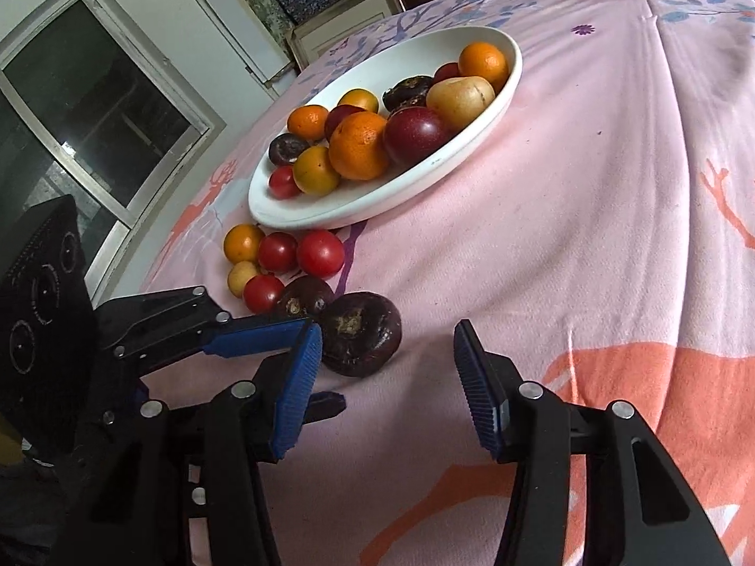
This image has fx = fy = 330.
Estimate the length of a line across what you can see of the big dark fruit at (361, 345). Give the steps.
Physical size ≈ 3.9 cm
Edges: (355, 292), (366, 377)
Size in pixels = √((366 - 355)² + (377 - 292)²) = 86 px
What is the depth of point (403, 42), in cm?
30.7
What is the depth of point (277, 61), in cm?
139.0
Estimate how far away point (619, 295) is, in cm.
10.2
